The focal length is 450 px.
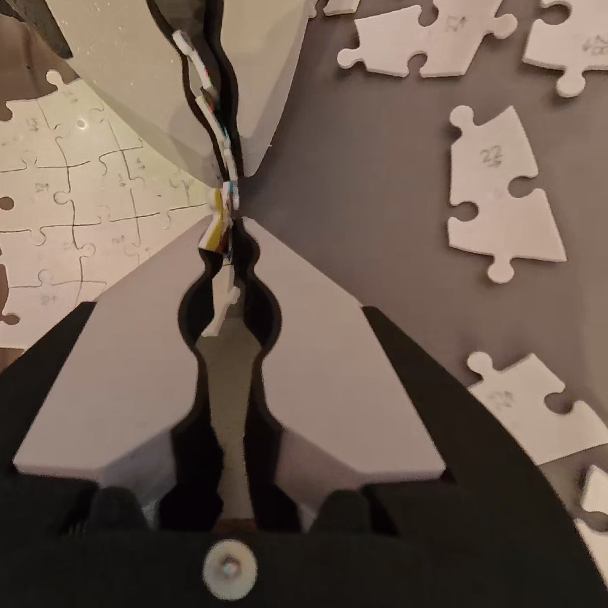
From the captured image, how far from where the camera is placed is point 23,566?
0.156 feet

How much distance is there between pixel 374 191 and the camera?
0.140 meters

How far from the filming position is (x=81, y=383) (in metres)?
0.072

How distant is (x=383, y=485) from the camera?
0.223 ft

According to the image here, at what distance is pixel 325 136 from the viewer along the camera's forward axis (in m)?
0.145

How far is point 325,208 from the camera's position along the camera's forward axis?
0.480ft

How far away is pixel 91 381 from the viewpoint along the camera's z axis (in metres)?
0.073

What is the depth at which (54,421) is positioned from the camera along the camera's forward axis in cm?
6.6

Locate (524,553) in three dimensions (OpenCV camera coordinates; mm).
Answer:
(26, 30, 64)

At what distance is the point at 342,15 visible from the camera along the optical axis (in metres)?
0.140
